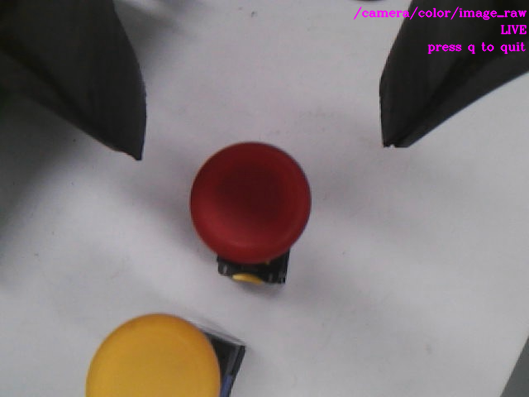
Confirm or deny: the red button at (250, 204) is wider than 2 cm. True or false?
True
